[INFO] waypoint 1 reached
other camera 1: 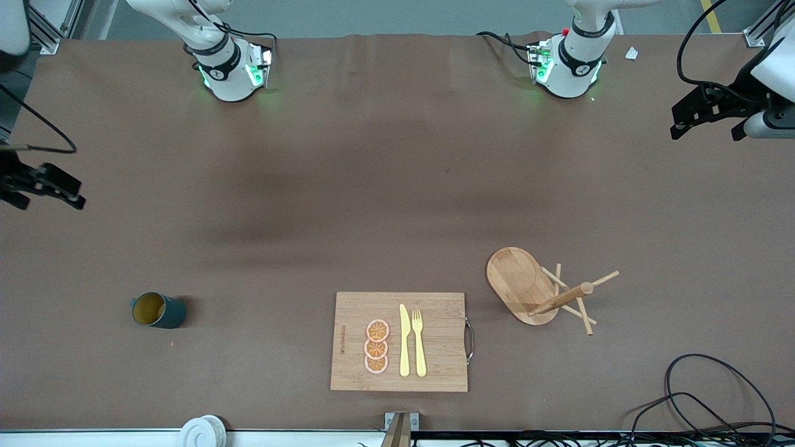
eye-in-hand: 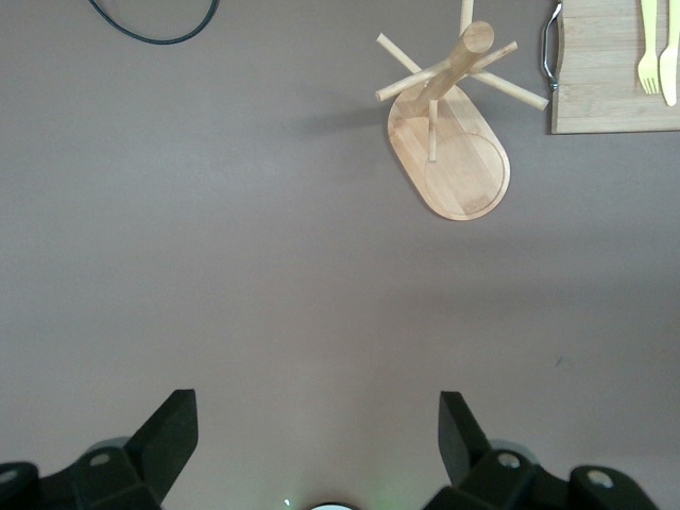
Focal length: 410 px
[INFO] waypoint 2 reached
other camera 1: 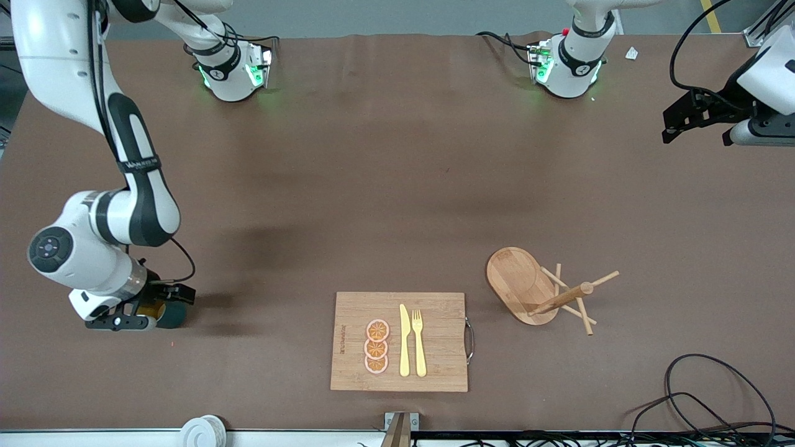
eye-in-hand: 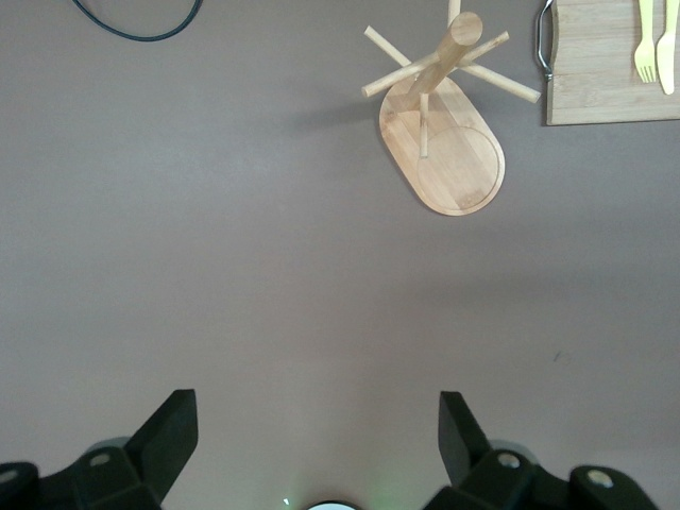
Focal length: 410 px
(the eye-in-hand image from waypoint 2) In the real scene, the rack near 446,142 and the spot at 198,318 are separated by 467 millimeters, point to point.
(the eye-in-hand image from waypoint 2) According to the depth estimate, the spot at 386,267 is 638 millimeters from the camera.
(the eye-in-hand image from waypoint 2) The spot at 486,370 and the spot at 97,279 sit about 638 millimeters from each other.
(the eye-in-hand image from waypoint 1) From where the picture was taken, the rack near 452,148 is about 606 millimeters away.
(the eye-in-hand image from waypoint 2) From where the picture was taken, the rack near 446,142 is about 595 millimeters away.
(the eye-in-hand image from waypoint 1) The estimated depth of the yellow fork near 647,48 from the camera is 570 millimeters.
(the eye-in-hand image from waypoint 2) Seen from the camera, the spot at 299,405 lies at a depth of 680 millimeters.
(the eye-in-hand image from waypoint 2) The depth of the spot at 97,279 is 648 millimeters.
